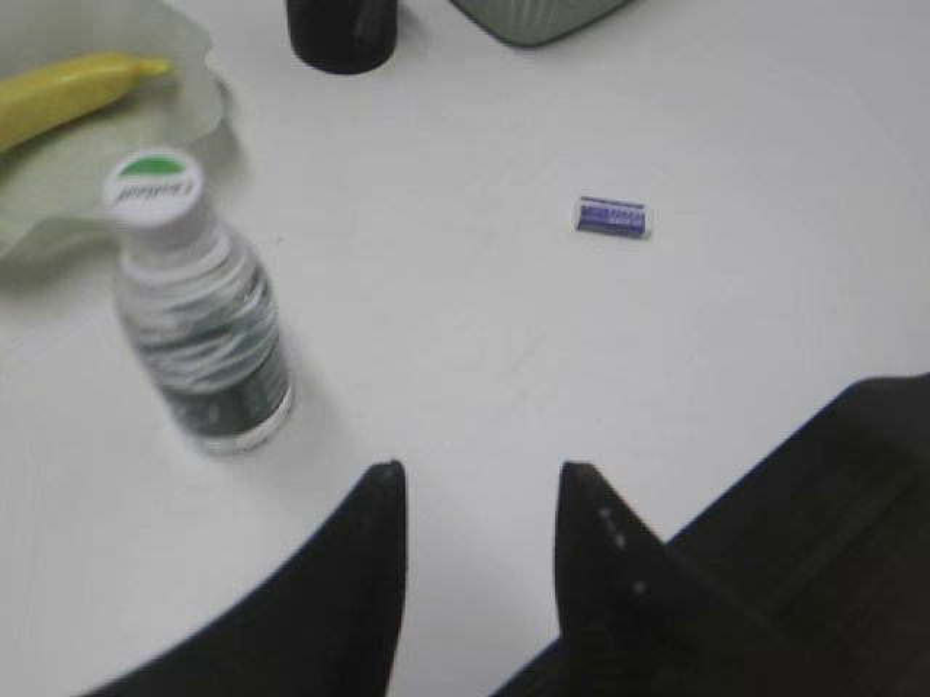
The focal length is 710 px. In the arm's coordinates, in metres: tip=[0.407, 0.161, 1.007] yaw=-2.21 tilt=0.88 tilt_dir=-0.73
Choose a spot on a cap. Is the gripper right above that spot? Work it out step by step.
Cap: pixel (156, 204)
Going straight down, the gripper lands at: (409, 641)
Error right in the picture ≈ -0.095 m
Error up in the picture ≈ 0.113 m
Picture right, in the arm's axes = (cos(yaw), sin(yaw)) = (cos(-2.21), sin(-2.21)) = (-0.597, -0.803)
Picture up, in the arm's axes = (-sin(yaw), cos(yaw)) = (0.803, -0.597)
Move = error right × picture right + error up × picture up = -0.095 × (-0.597, -0.803) + 0.113 × (0.803, -0.597) = (0.147, 0.009) m
Goal = tip + move = (0.407, 0.161) + (0.147, 0.009) = (0.554, 0.170) m
Length of the move = √(0.147² + 0.009²) = 0.147 m
Lined up (within 0.02 m)? 0.147 ≥ 0.02, so no
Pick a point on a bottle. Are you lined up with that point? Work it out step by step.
Bottle: pixel (195, 298)
Going straight down, the gripper lands at: (409, 641)
Error right in the picture ≈ -0.085 m
Error up in the picture ≈ 0.095 m
Picture right, in the arm's axes = (cos(yaw), sin(yaw)) = (cos(-2.21), sin(-2.21)) = (-0.597, -0.803)
Picture up, in the arm's axes = (-sin(yaw), cos(yaw)) = (0.803, -0.597)
Move = error right × picture right + error up × picture up = -0.085 × (-0.597, -0.803) + 0.095 × (0.803, -0.597) = (0.127, 0.012) m
Goal = tip + move = (0.407, 0.161) + (0.127, 0.012) = (0.534, 0.173) m
Length of the move = √(0.127² + 0.012²) = 0.128 m
Lined up (within 0.02 m)? 0.128 ≥ 0.02, so no
